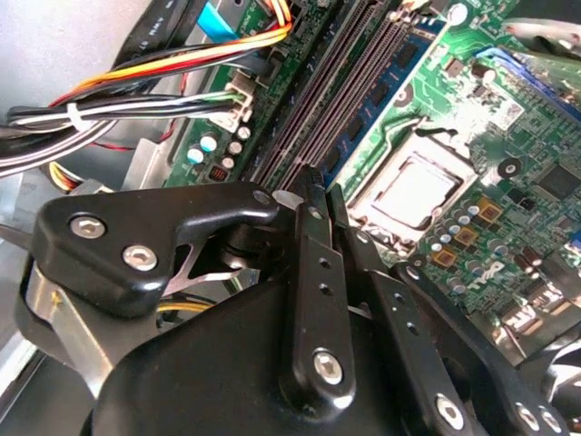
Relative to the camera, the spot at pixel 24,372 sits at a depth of 17 cm.
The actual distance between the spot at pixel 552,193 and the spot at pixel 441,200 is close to 6 cm.
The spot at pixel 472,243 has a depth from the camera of 22 cm.
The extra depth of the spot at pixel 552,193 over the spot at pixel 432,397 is 13 cm.
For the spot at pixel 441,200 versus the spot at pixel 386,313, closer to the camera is the spot at pixel 386,313.
